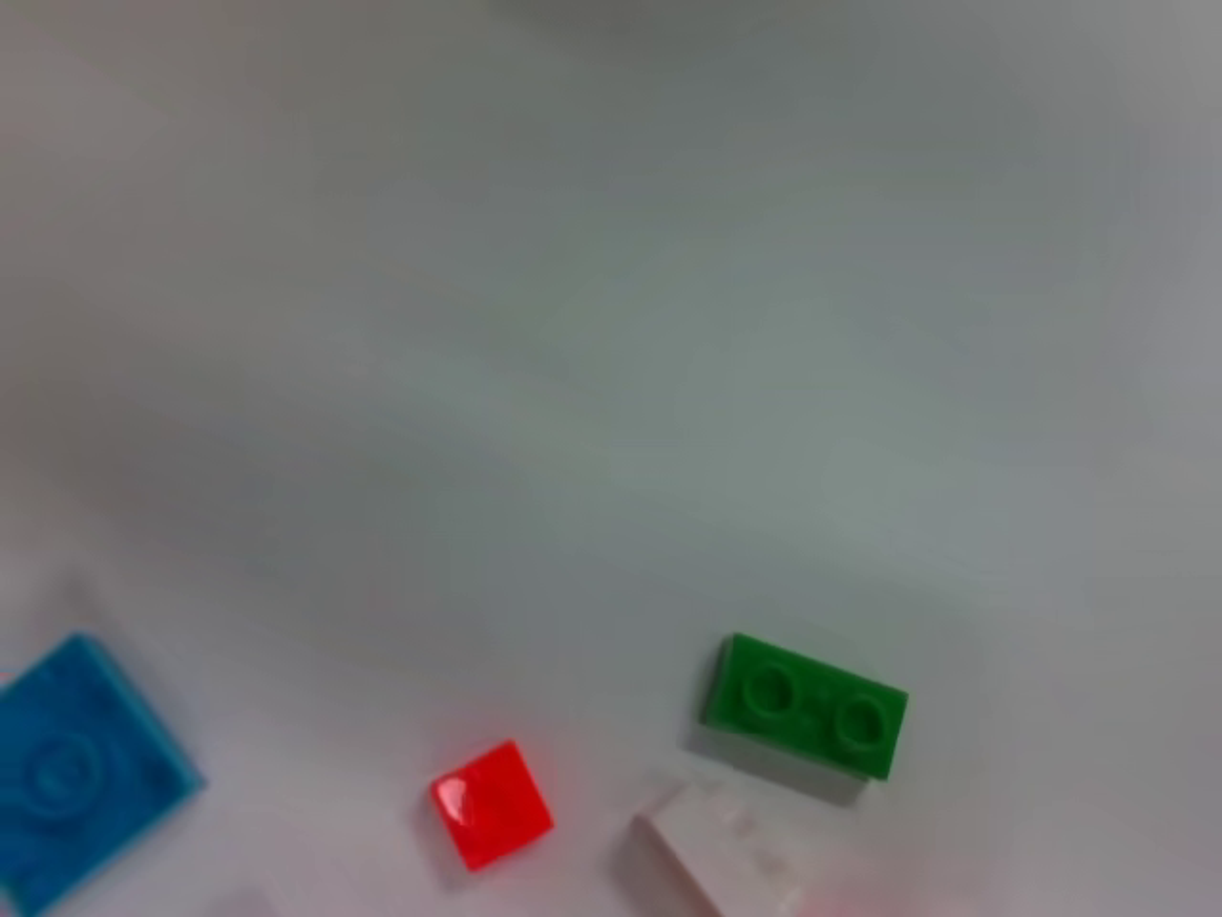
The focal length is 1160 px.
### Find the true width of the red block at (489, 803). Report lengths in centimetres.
1.5 centimetres

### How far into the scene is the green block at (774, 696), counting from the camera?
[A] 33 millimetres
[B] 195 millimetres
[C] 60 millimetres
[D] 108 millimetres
B

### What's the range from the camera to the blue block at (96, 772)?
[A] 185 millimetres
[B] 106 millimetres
A

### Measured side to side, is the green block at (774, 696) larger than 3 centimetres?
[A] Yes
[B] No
B

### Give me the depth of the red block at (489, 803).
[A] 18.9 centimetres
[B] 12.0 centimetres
A

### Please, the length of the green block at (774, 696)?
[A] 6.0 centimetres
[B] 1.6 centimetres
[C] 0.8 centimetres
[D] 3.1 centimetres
D

